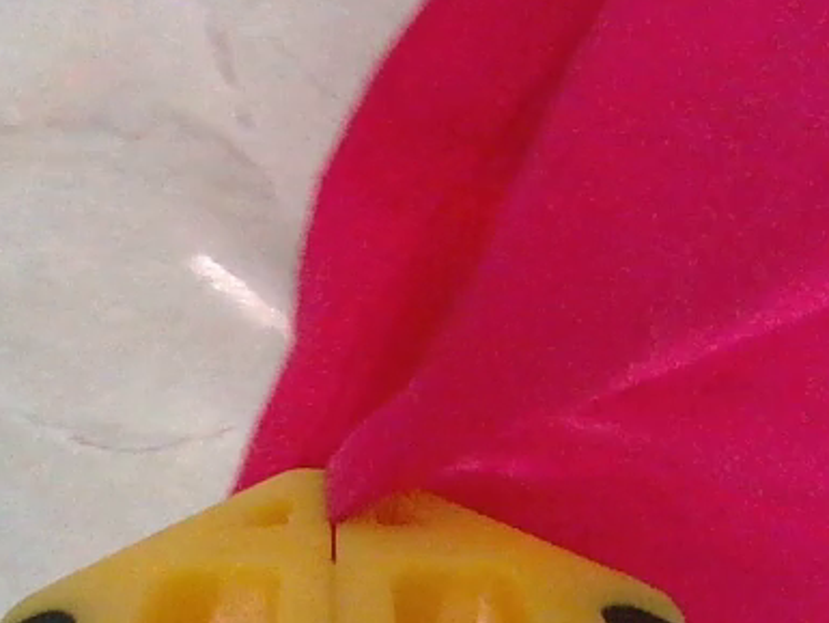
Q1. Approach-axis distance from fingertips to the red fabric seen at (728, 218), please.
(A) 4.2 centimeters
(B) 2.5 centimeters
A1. (A) 4.2 centimeters

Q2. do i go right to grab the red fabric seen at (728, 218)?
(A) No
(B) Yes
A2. (B) Yes

